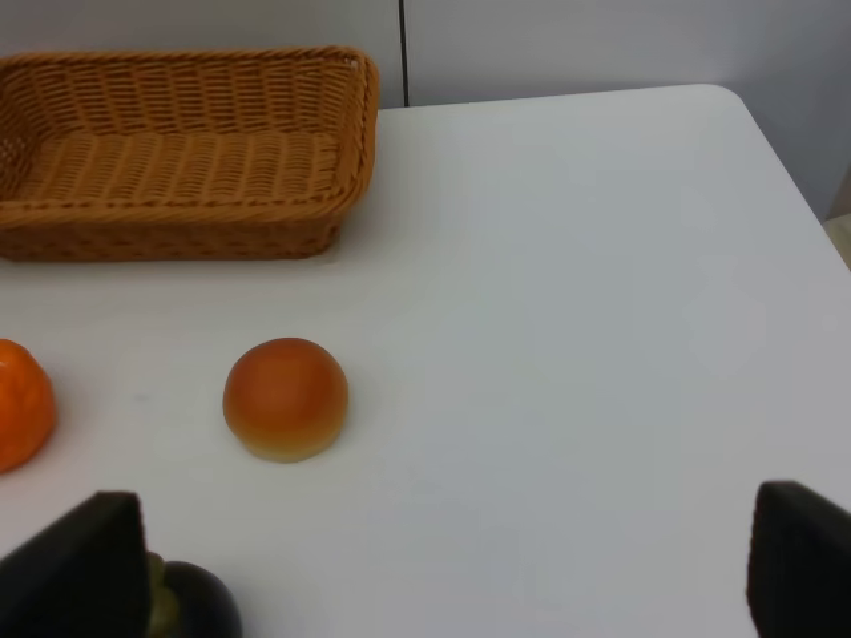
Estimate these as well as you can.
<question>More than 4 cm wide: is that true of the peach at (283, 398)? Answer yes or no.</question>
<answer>yes</answer>
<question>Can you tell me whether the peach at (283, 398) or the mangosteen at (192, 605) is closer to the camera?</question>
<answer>The closer one is the mangosteen.</answer>
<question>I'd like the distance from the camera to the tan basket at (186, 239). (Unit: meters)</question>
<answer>Estimated at 0.525 m.</answer>
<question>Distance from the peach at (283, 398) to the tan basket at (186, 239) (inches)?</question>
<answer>roughly 6.6 in</answer>
